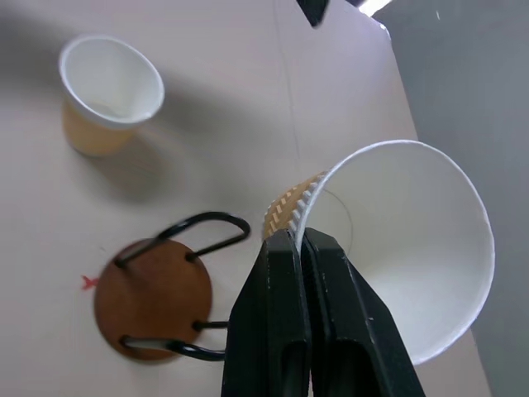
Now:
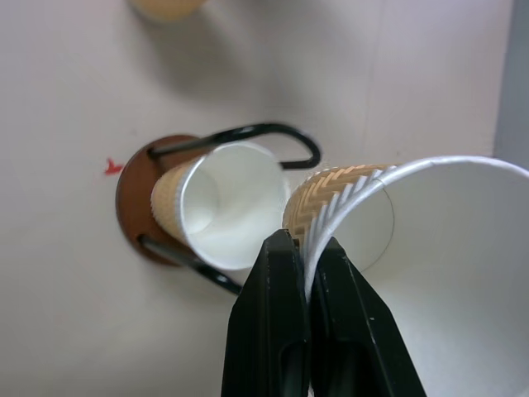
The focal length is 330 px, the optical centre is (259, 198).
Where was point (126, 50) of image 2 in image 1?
[79, 183]
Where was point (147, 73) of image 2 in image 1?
[101, 196]
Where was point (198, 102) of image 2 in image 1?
[150, 207]
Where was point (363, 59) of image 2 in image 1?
[285, 131]
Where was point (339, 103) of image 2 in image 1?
[275, 171]
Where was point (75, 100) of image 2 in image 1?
[43, 236]
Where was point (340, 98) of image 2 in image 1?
[275, 167]
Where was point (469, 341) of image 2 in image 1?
hidden
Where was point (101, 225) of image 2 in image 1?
[85, 339]
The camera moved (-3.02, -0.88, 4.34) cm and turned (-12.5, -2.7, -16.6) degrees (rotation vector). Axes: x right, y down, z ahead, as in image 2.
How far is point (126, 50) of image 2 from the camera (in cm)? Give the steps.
In image 1: (79, 183)
Lens distortion: small
Without the rotation = (79, 183) rotated by (12.5, 2.7, 16.6) degrees = (112, 60)
Shift in x = 112 - 126 = -14 px
Pixels from centre = 112 - 259 = -147 px
Depth = (focal length * move right - pixels from centre * move ahead) / shift = (330 * (-3.02) - (-147) * 4.34) / (-14) = (-996.6 - (-637.98)) / (-14) = -358.62 / (-14) = 25.6 cm
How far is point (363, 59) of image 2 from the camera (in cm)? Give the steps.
In image 1: (285, 131)
Lens distortion: small
Without the rotation = (285, 131) rotated by (12.5, 2.7, 16.6) degrees = (333, 65)
Shift in x = 333 - 363 = -30 px
Pixels from centre = 333 - 259 = 74 px
Depth = (focal length * move right - pixels from centre * move ahead) / shift = (330 * (-3.02) - 74 * 4.34) / (-30) = (-996.6 - 321.16) / (-30) = -1317.76 / (-30) = 43.9 cm
